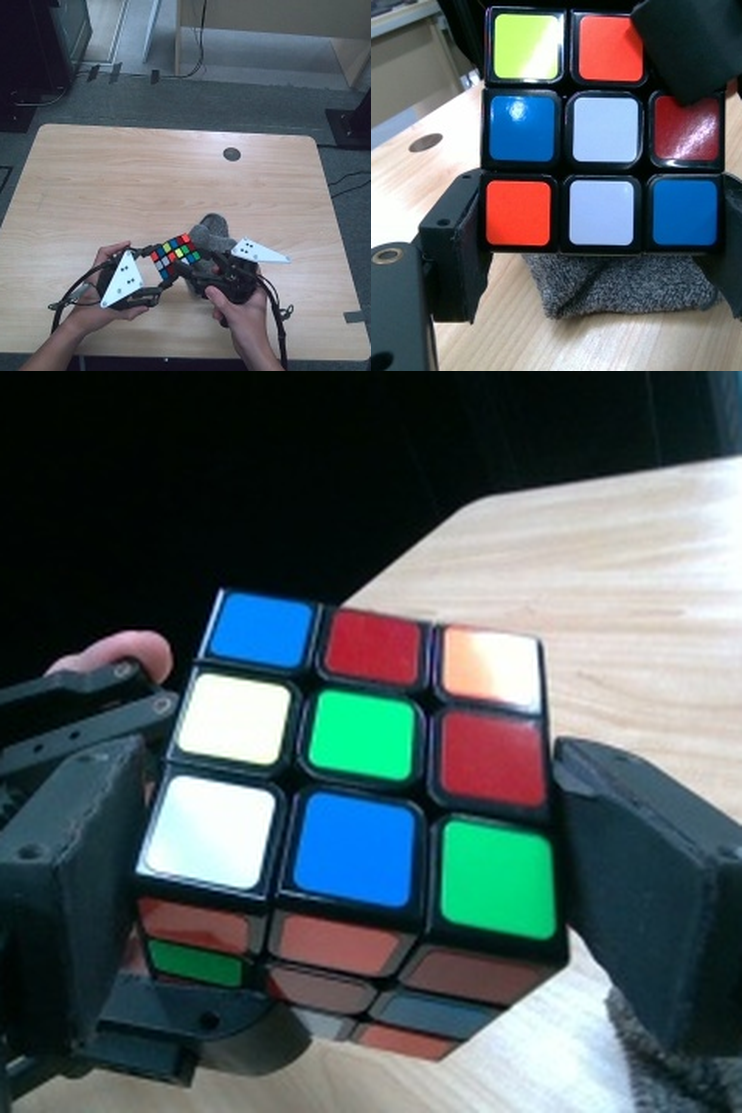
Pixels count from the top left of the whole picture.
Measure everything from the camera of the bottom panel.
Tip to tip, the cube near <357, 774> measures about 3.0 inches.
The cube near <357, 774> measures 2.0 inches across.
